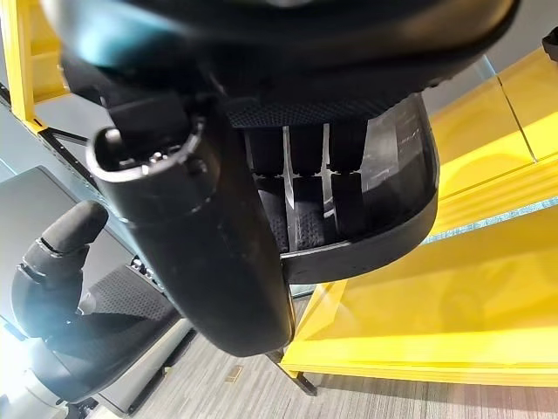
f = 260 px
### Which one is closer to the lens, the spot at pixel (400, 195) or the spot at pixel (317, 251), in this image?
the spot at pixel (317, 251)

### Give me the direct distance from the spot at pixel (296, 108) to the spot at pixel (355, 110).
approximately 1.5 centimetres

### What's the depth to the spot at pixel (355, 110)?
approximately 6.6 centimetres

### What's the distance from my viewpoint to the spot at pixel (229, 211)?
approximately 6.3 centimetres

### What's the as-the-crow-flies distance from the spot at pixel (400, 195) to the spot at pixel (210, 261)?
approximately 7.9 centimetres

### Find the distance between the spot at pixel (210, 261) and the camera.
approximately 6.7 centimetres

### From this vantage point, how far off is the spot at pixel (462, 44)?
approximately 5.1 centimetres

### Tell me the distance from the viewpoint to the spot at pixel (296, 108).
approximately 6.4 centimetres

